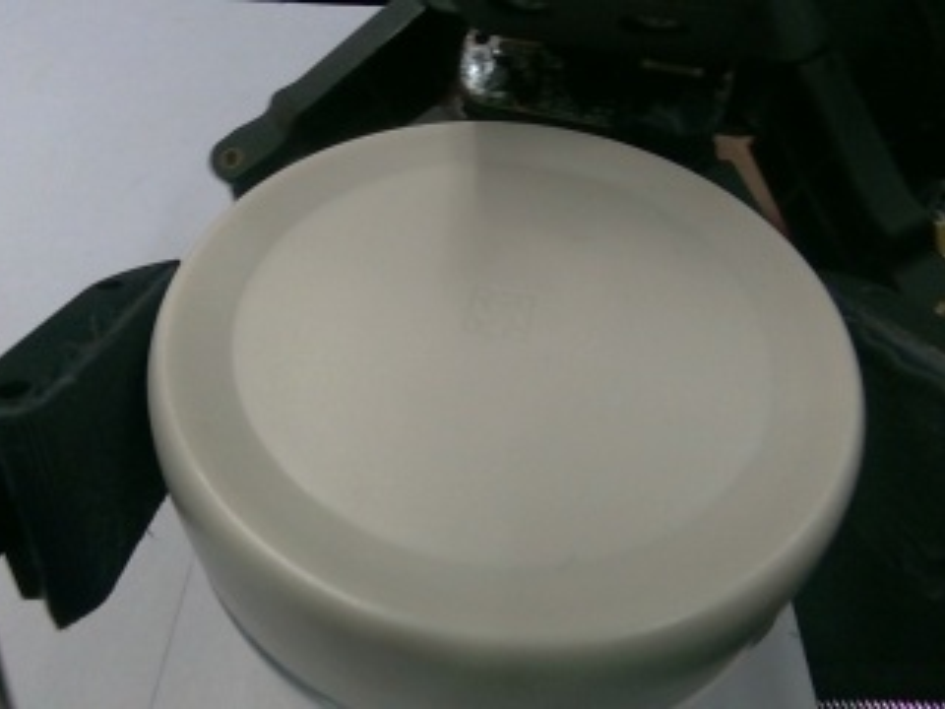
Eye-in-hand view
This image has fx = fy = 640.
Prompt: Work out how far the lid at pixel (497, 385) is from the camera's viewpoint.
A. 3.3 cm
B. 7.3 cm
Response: B.

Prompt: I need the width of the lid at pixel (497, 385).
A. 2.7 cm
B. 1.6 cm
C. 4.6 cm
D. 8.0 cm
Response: D.

